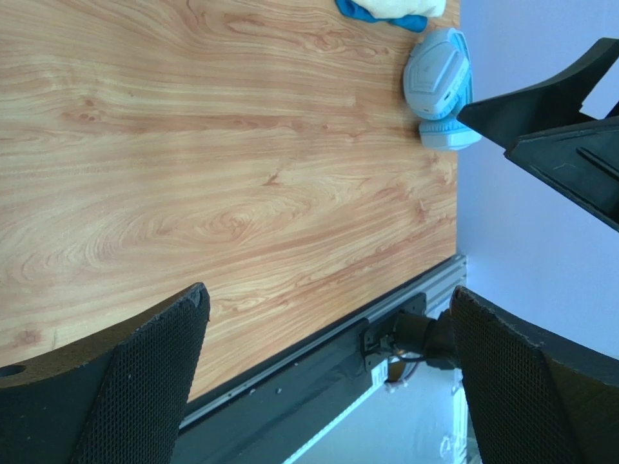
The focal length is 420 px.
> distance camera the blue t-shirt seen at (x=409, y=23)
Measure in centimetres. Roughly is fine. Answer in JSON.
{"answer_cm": 62}
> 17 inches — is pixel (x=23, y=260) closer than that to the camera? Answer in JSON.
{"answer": true}
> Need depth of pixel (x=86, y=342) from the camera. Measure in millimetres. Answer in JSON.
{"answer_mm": 89}
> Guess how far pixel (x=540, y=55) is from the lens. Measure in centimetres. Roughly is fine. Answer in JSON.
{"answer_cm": 74}
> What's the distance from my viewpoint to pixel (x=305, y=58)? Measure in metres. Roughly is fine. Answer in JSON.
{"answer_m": 0.49}
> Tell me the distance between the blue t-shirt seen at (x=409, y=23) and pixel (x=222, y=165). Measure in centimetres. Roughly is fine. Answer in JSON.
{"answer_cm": 40}
